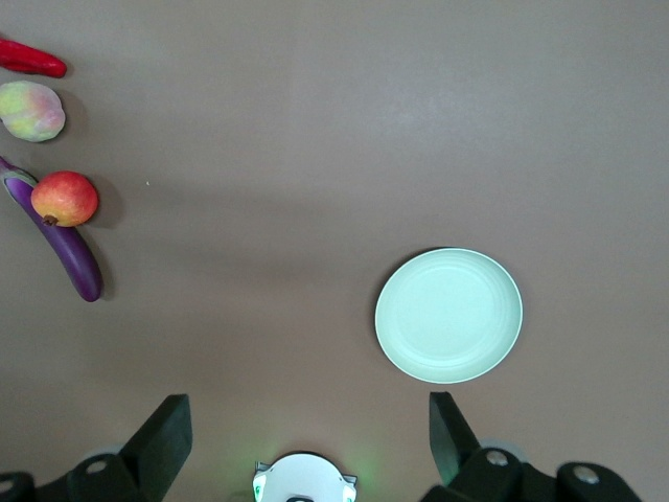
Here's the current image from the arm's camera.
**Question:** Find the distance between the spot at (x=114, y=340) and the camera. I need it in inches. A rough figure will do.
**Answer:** Somewhere near 27 inches.

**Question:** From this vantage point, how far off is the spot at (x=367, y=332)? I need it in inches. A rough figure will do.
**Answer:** It's about 26 inches away.

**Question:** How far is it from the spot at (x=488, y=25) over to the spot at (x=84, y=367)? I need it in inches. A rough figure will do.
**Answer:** About 33 inches.

